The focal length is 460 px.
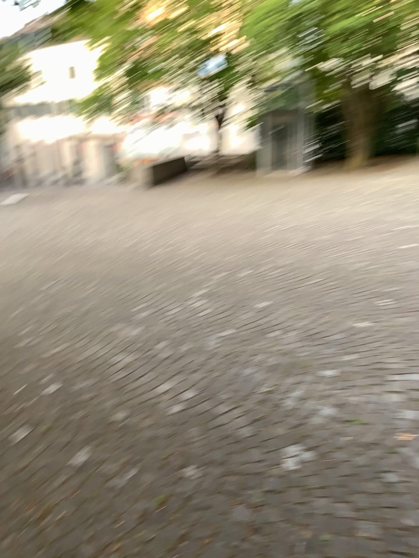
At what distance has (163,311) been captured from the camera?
4.70 metres

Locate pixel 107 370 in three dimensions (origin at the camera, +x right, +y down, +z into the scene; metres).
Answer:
(-0.79, 0.71, 3.55)

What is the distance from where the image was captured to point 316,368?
3238 mm

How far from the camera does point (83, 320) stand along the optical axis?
463cm

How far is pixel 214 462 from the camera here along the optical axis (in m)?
2.44

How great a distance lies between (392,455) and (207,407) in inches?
43.6

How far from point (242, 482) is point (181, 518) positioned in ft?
1.15

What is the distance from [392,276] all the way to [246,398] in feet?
8.97

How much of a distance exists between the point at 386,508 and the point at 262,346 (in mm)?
1746

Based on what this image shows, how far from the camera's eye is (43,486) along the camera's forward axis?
243 centimetres

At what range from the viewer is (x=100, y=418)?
2938 millimetres

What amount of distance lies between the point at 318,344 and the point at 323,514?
1.68 meters

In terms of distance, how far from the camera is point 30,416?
3062 millimetres

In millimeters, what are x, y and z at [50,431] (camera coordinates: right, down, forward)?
(-989, 954, 2871)

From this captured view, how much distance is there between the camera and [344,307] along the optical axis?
4.30 meters

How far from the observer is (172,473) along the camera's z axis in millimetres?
2395

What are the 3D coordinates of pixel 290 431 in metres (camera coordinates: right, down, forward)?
(0.45, 0.86, 2.60)

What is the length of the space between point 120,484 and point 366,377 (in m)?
1.68
